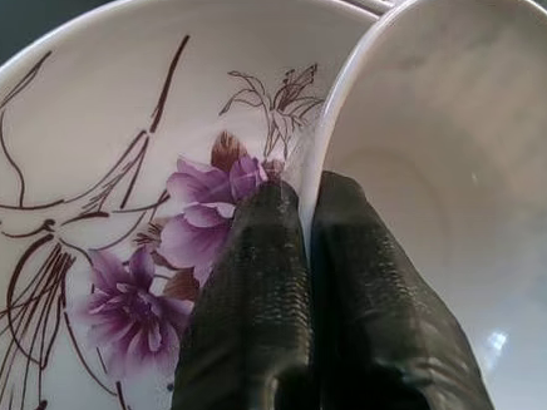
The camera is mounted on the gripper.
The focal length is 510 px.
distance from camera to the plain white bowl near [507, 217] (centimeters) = 15.6
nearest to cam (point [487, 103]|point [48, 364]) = point [48, 364]
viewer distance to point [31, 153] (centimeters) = 10.9
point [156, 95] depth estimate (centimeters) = 13.1
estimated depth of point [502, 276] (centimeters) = 15.7
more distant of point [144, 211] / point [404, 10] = point [144, 211]
